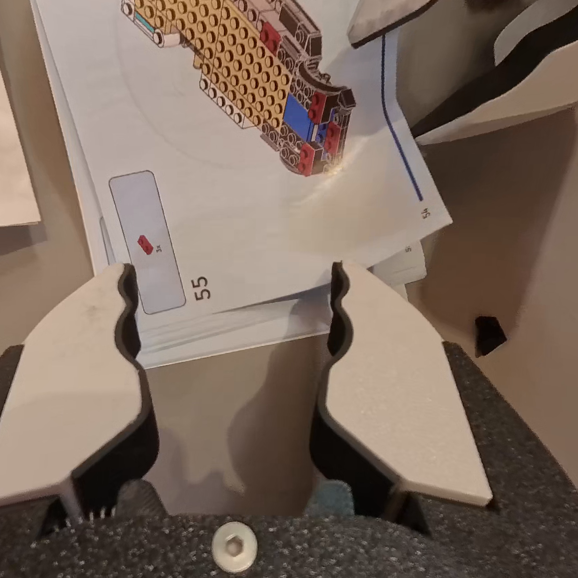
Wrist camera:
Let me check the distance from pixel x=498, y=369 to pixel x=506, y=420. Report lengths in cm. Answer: 11.7 cm.
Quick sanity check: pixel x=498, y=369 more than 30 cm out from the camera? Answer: Nope.
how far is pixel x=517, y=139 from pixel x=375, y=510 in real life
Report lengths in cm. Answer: 19.3 cm.
